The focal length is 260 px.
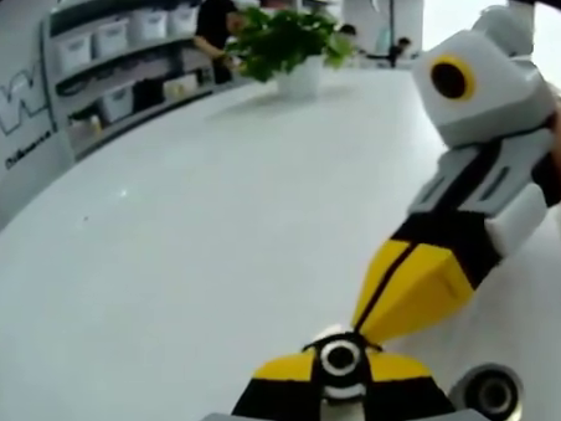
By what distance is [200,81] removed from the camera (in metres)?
2.38

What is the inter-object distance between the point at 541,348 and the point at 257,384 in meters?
0.18

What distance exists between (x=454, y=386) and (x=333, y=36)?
77.0 centimetres

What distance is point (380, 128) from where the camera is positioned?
16.76 inches

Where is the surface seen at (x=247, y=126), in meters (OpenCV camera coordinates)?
(-0.075, -0.180, 0.546)

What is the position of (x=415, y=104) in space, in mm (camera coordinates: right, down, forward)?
(326, -277, 569)

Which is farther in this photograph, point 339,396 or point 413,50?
point 413,50

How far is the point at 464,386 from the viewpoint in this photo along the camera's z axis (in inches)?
3.22

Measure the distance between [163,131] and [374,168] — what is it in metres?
0.64

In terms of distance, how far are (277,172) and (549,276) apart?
320mm

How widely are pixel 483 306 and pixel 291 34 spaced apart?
0.71 metres

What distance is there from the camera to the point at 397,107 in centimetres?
55.0

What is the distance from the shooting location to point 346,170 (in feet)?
1.02

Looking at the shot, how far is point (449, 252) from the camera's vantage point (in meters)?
0.08

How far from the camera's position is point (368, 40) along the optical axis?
4.01 metres

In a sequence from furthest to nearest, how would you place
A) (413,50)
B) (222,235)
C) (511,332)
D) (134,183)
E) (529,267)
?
(413,50) > (134,183) > (222,235) > (529,267) > (511,332)

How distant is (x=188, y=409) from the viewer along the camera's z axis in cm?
11.7

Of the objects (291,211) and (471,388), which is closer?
(471,388)

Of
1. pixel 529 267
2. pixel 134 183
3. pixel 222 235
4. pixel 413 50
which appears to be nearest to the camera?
pixel 529 267

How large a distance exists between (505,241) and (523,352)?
3.87 inches

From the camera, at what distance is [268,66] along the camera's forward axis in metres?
0.67

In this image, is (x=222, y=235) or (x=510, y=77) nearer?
(x=510, y=77)

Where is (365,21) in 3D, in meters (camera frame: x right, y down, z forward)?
(1.351, -3.585, 3.844)
